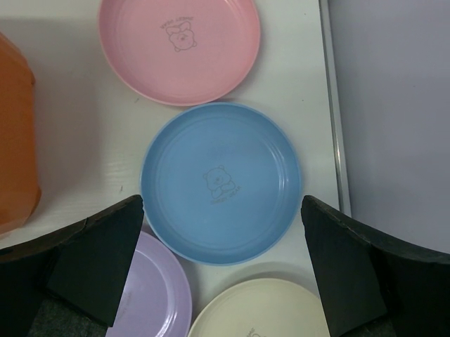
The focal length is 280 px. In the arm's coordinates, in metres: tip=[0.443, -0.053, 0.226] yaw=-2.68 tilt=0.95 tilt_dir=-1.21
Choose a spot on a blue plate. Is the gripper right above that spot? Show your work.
Blue plate: at (221, 180)
Going straight down, the gripper lands at: (206, 192)
Offset right in the image ≈ 0.019 m
Offset up in the image ≈ 0.015 m
Image right, in the arm's axes = (cos(yaw), sin(yaw)) = (cos(-2.68), sin(-2.68)) = (-0.895, -0.445)
Image up, in the arm's axes = (-sin(yaw), cos(yaw)) = (0.445, -0.895)
Move = offset right * image right + offset up * image up = 0.019 * (-0.895, -0.445) + 0.015 * (0.445, -0.895) = (-0.010, -0.022) m
New position = tip + move = (0.443, -0.053) + (-0.010, -0.022) = (0.433, -0.075) m
Distance to move = sqrt((-0.010)^2 + (-0.022)^2) = 0.024 m
Lined up (within 0.02 m)? 0.024 >= 0.02, so no
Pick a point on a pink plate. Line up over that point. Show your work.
Pink plate: at (181, 52)
Going straight down, the gripper lands at: (206, 192)
Offset right in the image ≈ -0.033 m
Offset up in the image ≈ 0.183 m
Image right, in the arm's axes = (cos(yaw), sin(yaw)) = (cos(-2.68), sin(-2.68)) = (-0.895, -0.445)
Image up, in the arm's axes = (-sin(yaw), cos(yaw)) = (0.445, -0.895)
Move = offset right * image right + offset up * image up = -0.033 * (-0.895, -0.445) + 0.183 * (0.445, -0.895) = (0.111, -0.149) m
New position = tip + move = (0.443, -0.053) + (0.111, -0.149) = (0.554, -0.202) m
Distance to move = sqrt(0.111^2 + (-0.149)^2) = 0.186 m
Lined up before the move (within 0.02 m)? 0.186 >= 0.02, so no
